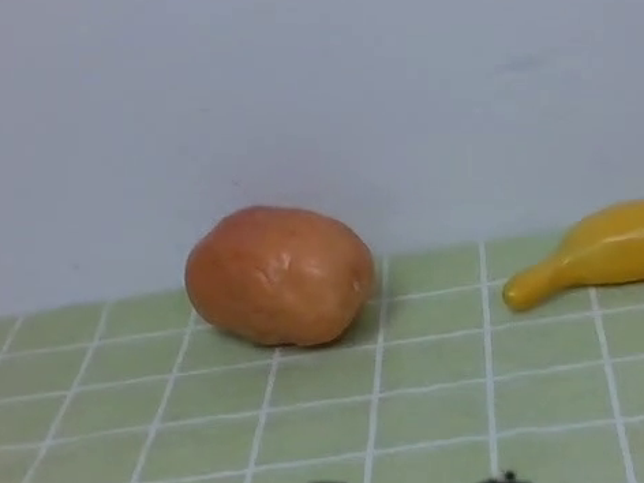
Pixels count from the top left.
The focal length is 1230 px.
**How far is the point at 519,18 from where the picture was taken?
1. 0.726 meters
2. 0.515 meters**
2.

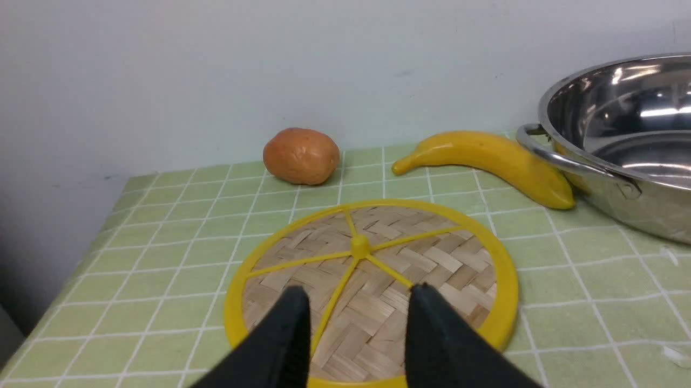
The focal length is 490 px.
**How far is the point at 66,220 from where the picture was taken?
1. 0.606 meters
2. 2.487 meters
3. 5.039 meters
4. 1.228 meters**
1.

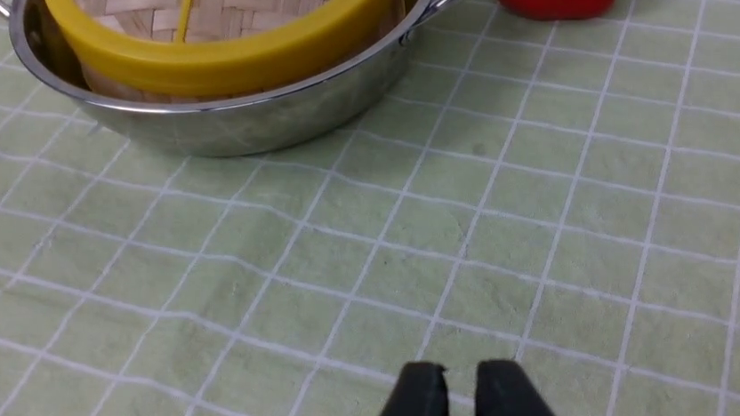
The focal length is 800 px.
**How far is the point at 234,89 from where the picture was taken?
1. 0.469 meters
2. 1.025 meters**
1.

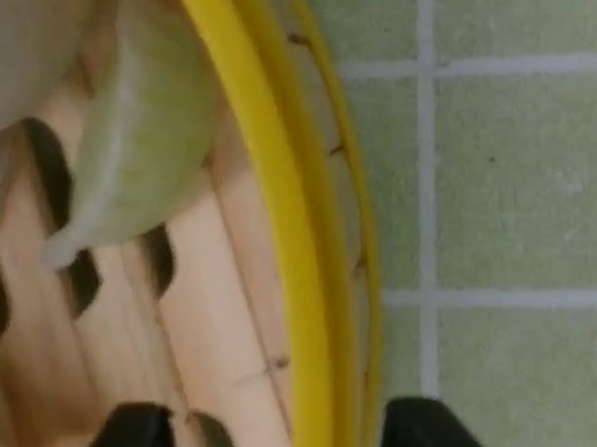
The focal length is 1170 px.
**How far is the point at 558,129 from where the picture was taken?
1. 0.328 meters
2. 0.196 meters**
2.

